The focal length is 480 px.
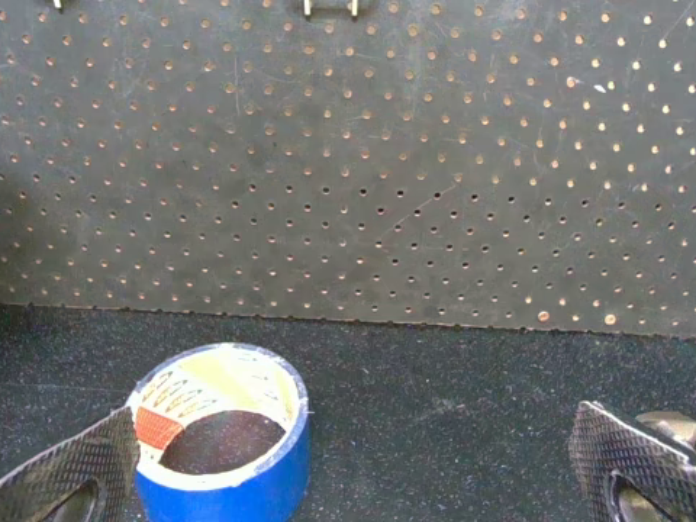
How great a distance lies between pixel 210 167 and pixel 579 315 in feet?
0.958

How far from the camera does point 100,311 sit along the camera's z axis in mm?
374

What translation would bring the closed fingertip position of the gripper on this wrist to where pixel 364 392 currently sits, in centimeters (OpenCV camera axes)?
(0.9, 5.4, 20.9)

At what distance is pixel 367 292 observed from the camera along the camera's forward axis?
0.358 metres

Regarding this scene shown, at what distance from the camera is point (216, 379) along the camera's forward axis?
0.898ft

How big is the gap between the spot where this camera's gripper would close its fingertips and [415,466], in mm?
185

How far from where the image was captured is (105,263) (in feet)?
1.182

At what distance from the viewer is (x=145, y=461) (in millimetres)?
200

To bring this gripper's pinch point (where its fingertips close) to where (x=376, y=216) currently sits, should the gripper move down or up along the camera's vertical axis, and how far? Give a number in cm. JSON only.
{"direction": "up", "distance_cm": 6.3}

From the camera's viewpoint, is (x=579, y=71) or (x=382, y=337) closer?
(x=579, y=71)

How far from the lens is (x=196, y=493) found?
19.1 centimetres

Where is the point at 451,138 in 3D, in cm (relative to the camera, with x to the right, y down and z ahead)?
(6.8, -8.1, 31.3)

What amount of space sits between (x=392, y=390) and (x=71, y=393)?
0.669 feet

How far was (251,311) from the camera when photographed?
1.212 feet

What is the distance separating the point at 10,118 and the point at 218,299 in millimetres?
185

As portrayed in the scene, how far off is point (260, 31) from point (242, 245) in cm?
14.4

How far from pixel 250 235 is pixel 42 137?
0.506ft

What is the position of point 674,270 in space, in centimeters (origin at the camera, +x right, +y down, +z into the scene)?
(24.0, 0.7, 34.2)

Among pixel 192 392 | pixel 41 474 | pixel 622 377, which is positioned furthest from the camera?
pixel 622 377

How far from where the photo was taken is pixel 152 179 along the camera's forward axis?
1.095 feet

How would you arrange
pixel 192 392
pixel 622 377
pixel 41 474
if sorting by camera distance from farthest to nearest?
pixel 622 377, pixel 192 392, pixel 41 474

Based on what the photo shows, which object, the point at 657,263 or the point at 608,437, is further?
the point at 657,263

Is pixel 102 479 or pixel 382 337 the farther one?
pixel 382 337

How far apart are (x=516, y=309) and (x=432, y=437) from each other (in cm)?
13.0

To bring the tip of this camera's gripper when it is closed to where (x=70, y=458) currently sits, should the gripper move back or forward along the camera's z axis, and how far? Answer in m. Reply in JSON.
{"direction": "back", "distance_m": 0.024}

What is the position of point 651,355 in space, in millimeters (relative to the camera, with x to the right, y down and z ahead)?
(223, 70, 342)

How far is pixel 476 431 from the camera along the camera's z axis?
0.925ft
